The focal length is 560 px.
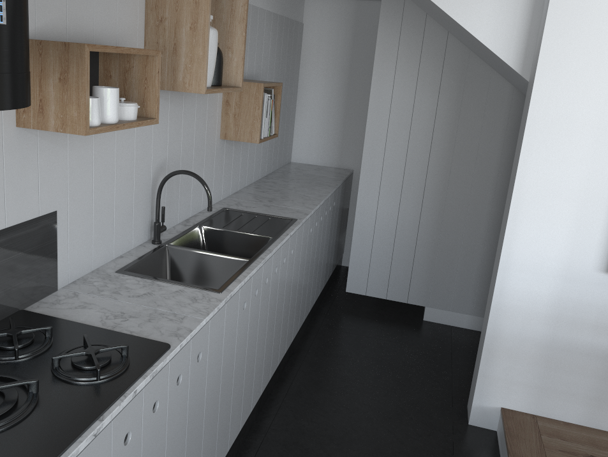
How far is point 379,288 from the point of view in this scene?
4257 mm

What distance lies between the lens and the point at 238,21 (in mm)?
2617

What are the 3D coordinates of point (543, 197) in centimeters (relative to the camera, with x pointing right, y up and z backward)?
(110, 14, -268)

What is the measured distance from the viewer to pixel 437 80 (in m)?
3.79

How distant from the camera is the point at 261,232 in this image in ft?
9.57

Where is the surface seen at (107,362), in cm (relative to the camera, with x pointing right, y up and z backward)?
(-54, -37, -154)

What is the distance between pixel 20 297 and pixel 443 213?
292cm

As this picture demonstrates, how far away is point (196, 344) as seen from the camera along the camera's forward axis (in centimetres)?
186

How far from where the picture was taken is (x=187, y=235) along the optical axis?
2.79 meters

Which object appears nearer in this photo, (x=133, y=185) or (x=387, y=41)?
(x=133, y=185)

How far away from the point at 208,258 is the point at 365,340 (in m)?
1.67

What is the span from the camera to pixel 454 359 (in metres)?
3.71

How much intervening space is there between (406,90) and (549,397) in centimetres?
207

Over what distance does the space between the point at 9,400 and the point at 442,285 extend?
327cm

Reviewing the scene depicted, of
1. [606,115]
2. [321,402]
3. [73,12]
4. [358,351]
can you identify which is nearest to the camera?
[73,12]

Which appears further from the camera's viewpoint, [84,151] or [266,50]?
[266,50]

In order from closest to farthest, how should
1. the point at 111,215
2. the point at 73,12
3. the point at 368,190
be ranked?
the point at 73,12 → the point at 111,215 → the point at 368,190

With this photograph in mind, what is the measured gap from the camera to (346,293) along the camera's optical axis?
4.59m

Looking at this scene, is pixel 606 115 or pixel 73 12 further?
pixel 606 115

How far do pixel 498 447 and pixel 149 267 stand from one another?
1922mm

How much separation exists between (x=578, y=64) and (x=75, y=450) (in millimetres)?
2429

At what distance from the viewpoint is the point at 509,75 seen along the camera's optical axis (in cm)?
319

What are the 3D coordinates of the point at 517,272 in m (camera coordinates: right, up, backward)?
(1.02, -0.21, -2.79)
